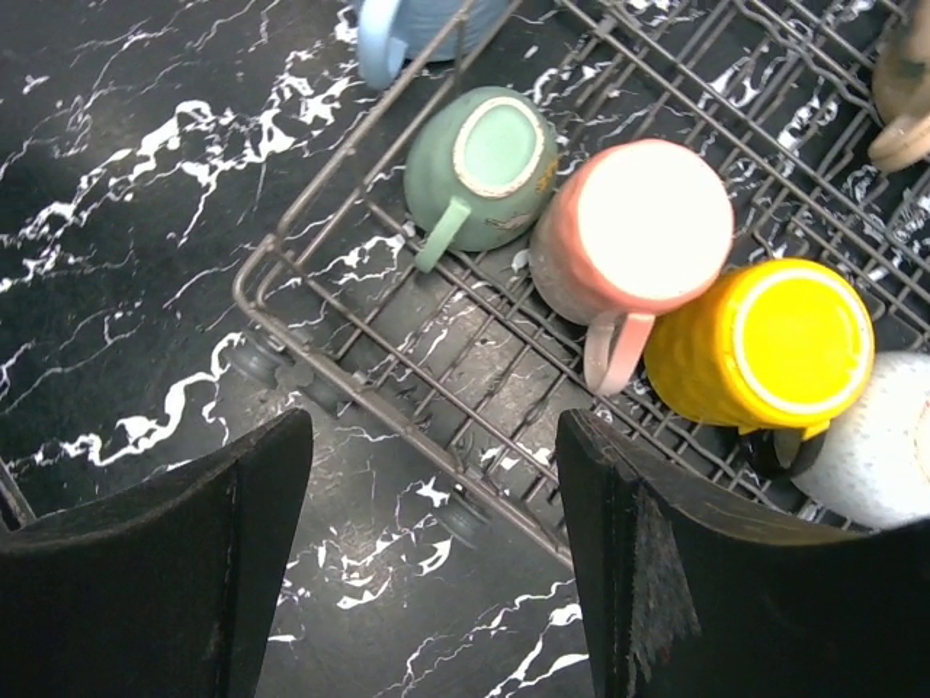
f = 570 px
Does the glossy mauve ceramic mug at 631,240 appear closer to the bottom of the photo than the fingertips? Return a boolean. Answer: False.
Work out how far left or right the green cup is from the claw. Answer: I'd say 1.8 centimeters right.
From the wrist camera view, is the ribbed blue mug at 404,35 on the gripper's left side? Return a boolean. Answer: true
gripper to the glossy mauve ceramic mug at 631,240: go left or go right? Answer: Right for the glossy mauve ceramic mug at 631,240.
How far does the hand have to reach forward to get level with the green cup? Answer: 16.6 centimeters or so.
